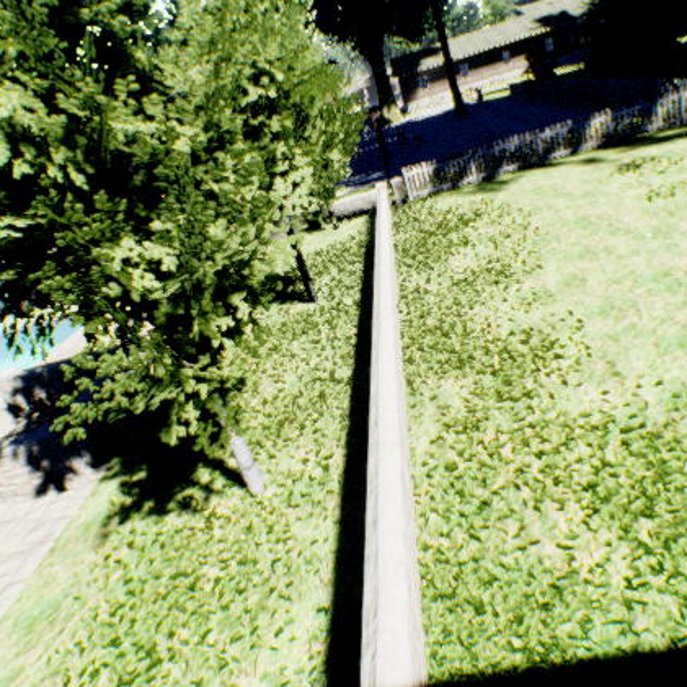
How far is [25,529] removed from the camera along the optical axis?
8322 millimetres

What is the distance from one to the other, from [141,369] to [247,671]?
2.93 m

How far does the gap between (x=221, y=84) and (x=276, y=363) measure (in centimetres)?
648

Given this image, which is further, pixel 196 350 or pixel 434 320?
pixel 434 320

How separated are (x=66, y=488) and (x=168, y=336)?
515 centimetres

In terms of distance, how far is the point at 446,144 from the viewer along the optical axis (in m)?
30.1

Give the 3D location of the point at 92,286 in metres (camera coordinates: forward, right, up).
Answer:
(5.18, -2.47, 0.59)

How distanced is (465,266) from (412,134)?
31827mm

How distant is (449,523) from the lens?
5.88m

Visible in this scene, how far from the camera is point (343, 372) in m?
9.50

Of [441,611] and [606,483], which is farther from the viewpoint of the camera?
[606,483]

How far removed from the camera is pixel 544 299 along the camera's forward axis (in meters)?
9.40

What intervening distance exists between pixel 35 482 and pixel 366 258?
9289 mm

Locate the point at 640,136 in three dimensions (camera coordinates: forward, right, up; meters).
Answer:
(18.06, 10.87, 7.61)

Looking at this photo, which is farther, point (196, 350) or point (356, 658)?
point (196, 350)

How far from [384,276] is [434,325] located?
1624 mm

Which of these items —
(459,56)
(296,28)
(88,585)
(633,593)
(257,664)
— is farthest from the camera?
(459,56)

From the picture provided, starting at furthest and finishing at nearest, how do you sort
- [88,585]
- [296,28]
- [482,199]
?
[482,199] > [296,28] > [88,585]

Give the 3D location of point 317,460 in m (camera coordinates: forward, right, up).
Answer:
(7.42, -0.35, -1.57)

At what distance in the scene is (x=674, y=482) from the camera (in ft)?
17.7

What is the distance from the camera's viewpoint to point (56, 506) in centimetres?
860

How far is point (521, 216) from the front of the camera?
1417 centimetres

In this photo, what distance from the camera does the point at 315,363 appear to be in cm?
1003
